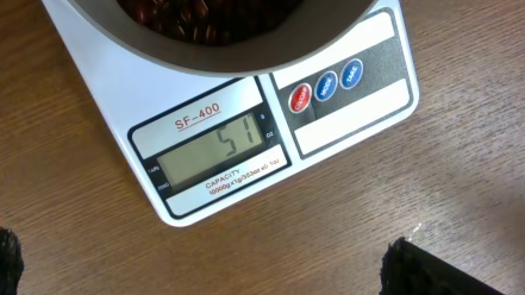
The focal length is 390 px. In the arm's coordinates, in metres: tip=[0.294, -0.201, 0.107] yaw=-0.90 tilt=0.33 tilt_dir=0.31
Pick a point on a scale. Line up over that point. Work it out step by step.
Scale: at (217, 135)
Going straight down, the gripper lands at: (183, 161)
Error right in the image ≈ 0.017 m
Error up in the image ≈ 0.013 m
Image right, in the arm's axes = (cos(yaw), sin(yaw)) = (cos(-0.90), sin(-0.90)) = (0.622, -0.783)
Image up, in the arm's axes = (-sin(yaw), cos(yaw)) = (0.783, 0.622)
Move = error right × image right + error up × image up = 0.017 × (0.622, -0.783) + 0.013 × (0.783, 0.622) = (0.021, -0.005) m
Goal = tip + move = (0.294, -0.201) + (0.021, -0.005) = (0.315, -0.206) m
Length of the move = √(0.021² + (-0.005)²) = 0.022 m
Lined up before the move (within 0.02 m)? 0.022 ≥ 0.02, so no
